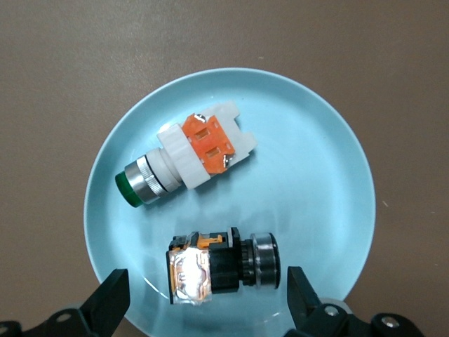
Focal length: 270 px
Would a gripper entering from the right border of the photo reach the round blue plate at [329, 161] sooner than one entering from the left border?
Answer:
yes
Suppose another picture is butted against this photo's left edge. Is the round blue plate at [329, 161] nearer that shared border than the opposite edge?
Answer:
no
